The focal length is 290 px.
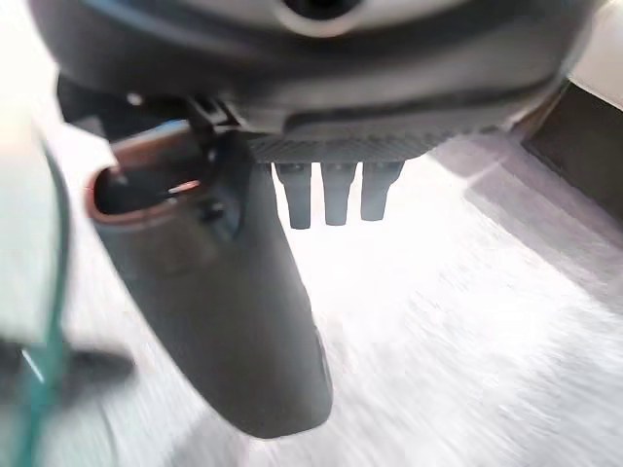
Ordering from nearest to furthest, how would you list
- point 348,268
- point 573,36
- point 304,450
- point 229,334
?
point 573,36 → point 229,334 → point 304,450 → point 348,268

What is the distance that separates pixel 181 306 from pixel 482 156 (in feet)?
2.410

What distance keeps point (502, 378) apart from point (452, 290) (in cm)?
13.7

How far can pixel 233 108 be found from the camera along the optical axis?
54mm

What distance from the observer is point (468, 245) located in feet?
1.735

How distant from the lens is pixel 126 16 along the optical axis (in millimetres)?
41

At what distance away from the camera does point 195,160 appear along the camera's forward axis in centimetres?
5.5

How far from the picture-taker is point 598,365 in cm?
42.0

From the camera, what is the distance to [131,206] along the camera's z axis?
0.056 metres

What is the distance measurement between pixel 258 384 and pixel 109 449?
44.5 cm

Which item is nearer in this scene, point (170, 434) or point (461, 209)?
point (170, 434)

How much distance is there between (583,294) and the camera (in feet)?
1.567

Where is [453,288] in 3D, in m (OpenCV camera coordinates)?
(0.234, 0.073, 0.482)

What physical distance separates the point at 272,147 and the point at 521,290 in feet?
1.819

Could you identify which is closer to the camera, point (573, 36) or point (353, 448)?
point (573, 36)

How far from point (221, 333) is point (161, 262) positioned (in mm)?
22

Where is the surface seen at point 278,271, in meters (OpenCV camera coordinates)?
(-0.007, 0.007, 0.070)

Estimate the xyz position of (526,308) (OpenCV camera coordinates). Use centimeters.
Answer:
(34.0, 10.3, 46.4)

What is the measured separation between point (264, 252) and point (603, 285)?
0.656m

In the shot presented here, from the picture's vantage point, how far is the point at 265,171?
67mm

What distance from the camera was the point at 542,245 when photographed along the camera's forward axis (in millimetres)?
529

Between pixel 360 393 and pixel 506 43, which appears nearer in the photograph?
pixel 506 43

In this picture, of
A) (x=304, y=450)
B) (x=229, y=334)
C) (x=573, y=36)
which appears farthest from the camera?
(x=304, y=450)
